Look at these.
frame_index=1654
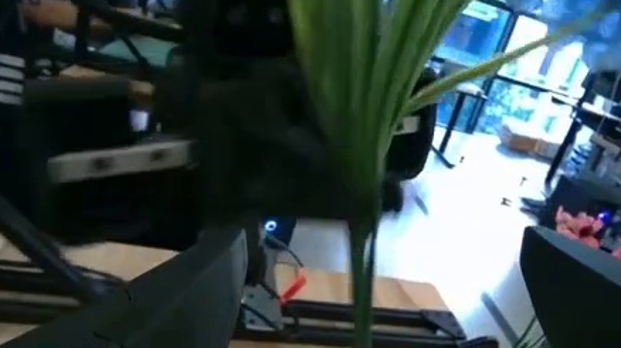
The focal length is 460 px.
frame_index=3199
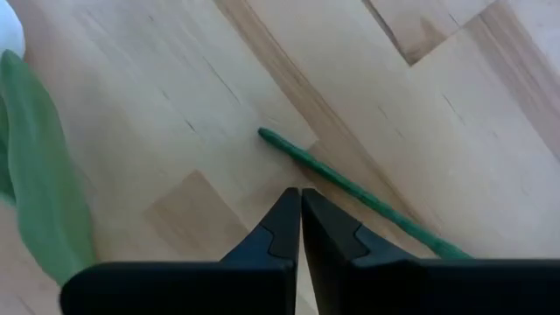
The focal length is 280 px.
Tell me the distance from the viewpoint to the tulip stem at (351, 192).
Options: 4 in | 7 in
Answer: 4 in
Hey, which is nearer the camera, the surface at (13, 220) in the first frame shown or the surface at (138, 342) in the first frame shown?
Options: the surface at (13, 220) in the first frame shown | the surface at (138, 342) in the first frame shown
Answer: the surface at (138, 342) in the first frame shown
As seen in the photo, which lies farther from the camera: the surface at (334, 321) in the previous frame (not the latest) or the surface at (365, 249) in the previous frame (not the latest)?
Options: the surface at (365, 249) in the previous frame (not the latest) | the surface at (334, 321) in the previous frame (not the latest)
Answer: the surface at (334, 321) in the previous frame (not the latest)
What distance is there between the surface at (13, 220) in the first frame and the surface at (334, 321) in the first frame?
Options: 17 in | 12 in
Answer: 17 in
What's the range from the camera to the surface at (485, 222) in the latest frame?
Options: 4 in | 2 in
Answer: 4 in
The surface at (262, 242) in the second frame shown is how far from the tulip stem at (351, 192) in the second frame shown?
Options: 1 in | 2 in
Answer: 2 in
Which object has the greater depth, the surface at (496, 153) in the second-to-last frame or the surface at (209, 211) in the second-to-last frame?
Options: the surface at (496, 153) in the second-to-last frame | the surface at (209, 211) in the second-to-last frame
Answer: the surface at (496, 153) in the second-to-last frame
